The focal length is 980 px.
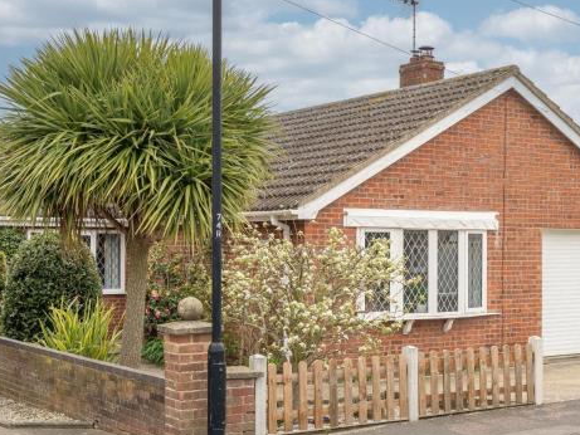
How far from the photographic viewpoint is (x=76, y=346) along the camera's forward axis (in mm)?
12993

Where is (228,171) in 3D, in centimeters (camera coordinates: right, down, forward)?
(-75, -56, 1195)

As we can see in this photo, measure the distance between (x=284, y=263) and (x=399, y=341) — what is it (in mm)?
3867

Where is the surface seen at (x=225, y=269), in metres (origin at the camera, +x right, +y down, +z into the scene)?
(-0.89, 0.72, 13.57)

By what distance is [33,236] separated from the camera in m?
15.6

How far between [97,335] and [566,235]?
8.78m

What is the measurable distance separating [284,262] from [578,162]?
307 inches

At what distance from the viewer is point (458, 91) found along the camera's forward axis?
54.1 feet

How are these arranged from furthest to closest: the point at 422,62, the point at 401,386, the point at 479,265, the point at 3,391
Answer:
the point at 422,62 → the point at 479,265 → the point at 3,391 → the point at 401,386

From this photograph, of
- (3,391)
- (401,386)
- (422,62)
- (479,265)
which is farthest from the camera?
(422,62)

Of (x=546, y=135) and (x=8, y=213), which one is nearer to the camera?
(x=8, y=213)

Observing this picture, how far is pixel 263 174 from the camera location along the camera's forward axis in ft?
40.7

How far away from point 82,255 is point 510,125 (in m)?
7.37

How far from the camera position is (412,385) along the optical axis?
11.2m

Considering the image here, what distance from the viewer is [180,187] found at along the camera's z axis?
1183cm

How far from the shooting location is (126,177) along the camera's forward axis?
38.2ft

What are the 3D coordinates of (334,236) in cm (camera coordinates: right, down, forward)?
(55, 24, 1225)

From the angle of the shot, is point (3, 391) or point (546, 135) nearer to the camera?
point (3, 391)

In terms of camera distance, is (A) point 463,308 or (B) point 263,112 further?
(A) point 463,308

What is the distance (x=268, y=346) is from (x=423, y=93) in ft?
23.8

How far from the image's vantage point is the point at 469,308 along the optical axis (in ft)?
52.0

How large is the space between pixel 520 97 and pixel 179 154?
723 centimetres

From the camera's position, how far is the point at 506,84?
16278 millimetres
